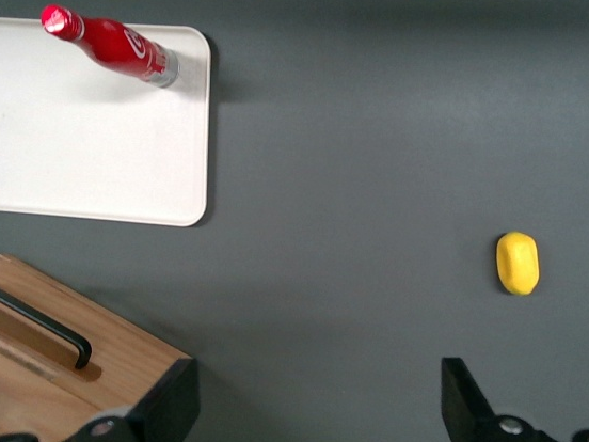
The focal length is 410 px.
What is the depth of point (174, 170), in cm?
57.1
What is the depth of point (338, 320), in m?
0.585
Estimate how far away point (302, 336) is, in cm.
59.1
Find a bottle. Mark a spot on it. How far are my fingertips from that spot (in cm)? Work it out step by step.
Where the fingertips would meet: at (315, 366), depth: about 15.5 cm
Bottle: at (109, 43), depth: about 42.1 cm
Ahead = object depth - fingertip depth = 42.1 - 15.5 = 26.6 cm
Right of the fingertips: about -23.0 cm
Down from the fingertips: about -24.1 cm
Straight-line distance = sqrt(ahead^2 + right^2 + down^2) = sqrt(26.6^2 + (-23.0)^2 + (-24.1)^2) = 42.6 cm
